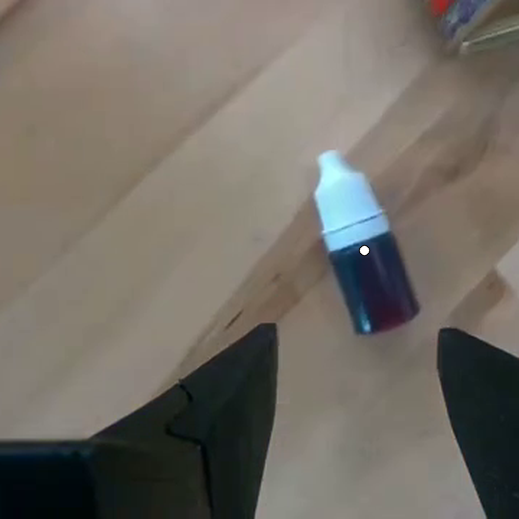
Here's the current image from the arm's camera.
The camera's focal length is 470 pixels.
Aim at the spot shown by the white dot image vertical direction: up
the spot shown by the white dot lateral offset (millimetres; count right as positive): +2
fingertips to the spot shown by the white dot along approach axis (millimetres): 18
